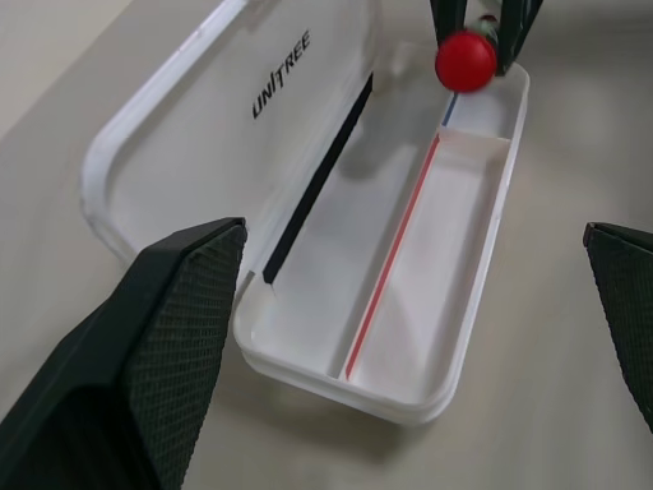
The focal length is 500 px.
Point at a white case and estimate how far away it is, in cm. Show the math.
Position in the image: (362, 320)
Opposite edges: (195, 32), (478, 300)
Size in pixels = sqrt((478 - 195)^2 + (300 - 32)^2) = 390 px
Actual size: about 13.5 cm
Depth = focal length * actual size / size in pixels = 500 * 13.5 / 390 = 17.3 cm
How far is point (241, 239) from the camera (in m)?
0.105
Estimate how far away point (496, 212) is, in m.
0.209
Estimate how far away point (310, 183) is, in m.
0.228
